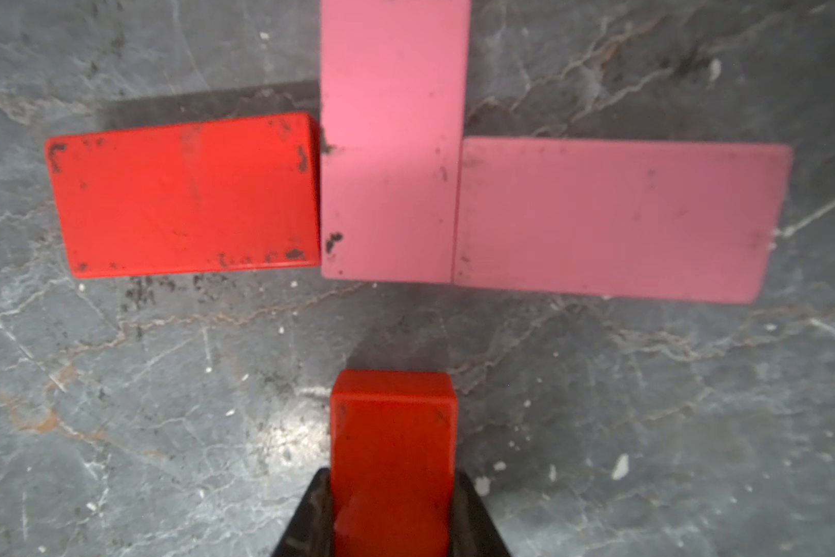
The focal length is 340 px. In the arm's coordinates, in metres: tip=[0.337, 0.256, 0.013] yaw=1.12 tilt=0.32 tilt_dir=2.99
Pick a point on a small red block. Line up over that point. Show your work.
Small red block: at (391, 423)
Where the gripper would land: (396, 485)
Gap right in the picture ≈ -0.001 m
Gap up in the picture ≈ 0.023 m
Picture right, in the arm's axes = (cos(yaw), sin(yaw)) = (cos(1.12), sin(1.12)) = (0.436, 0.900)
Picture up, in the arm's axes = (-sin(yaw), cos(yaw)) = (-0.900, 0.436)
Move = gap right * picture right + gap up * picture up = -0.001 * (0.436, 0.900) + 0.023 * (-0.900, 0.436) = (-0.021, 0.009) m
Target = tip + move = (0.337, 0.256) + (-0.021, 0.009) = (0.316, 0.265) m
Distance to move = sqrt((-0.021)^2 + 0.009^2) = 0.023 m
Lined up before the move (within 0.02 m)? 0.023 >= 0.02, so no
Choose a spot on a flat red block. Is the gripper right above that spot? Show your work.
Flat red block: at (184, 193)
Where the gripper would land: (396, 485)
Gap right in the picture ≈ -0.047 m
Gap up in the picture ≈ 0.072 m
Picture right, in the arm's axes = (cos(yaw), sin(yaw)) = (cos(1.12), sin(1.12)) = (0.436, 0.900)
Picture up, in the arm's axes = (-sin(yaw), cos(yaw)) = (-0.900, 0.436)
Move = gap right * picture right + gap up * picture up = -0.047 * (0.436, 0.900) + 0.072 * (-0.900, 0.436) = (-0.085, -0.011) m
Target = tip + move = (0.337, 0.256) + (-0.085, -0.011) = (0.252, 0.245) m
Distance to move = sqrt((-0.085)^2 + (-0.011)^2) = 0.086 m
Lined up (within 0.02 m)? 0.086 >= 0.02, so no
